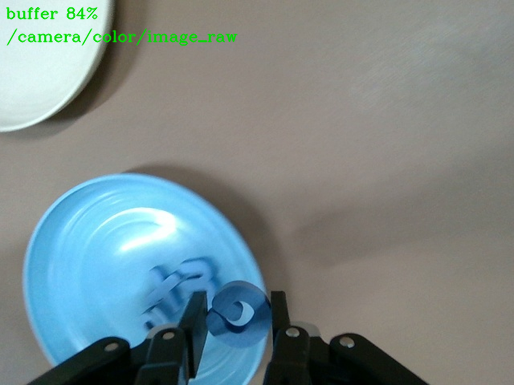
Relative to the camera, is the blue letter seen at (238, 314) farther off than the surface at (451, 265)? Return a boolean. False
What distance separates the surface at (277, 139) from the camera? 22.5cm
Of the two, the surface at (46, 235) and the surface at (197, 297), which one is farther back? The surface at (46, 235)
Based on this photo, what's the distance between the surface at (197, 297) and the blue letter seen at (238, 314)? 2.3cm
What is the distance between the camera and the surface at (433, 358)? 22.9cm
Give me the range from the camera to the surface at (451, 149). 20.5cm
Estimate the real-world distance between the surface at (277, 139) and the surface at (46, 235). 19.8cm
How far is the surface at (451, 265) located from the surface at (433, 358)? 7.3cm
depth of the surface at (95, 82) 24.2cm
